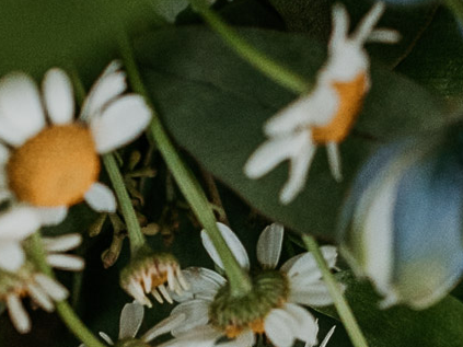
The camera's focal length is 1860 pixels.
[INFO] nearer item, the green stem at (185, 180) vs the spot at pixel (442, 189): The spot at pixel (442, 189).
[INFO] deeper object, the spot at pixel (406, 270) vs the spot at pixel (146, 303): The spot at pixel (146, 303).
[INFO] Euclidean the green stem at (185, 180)–the spot at pixel (146, 303): 14 millimeters.
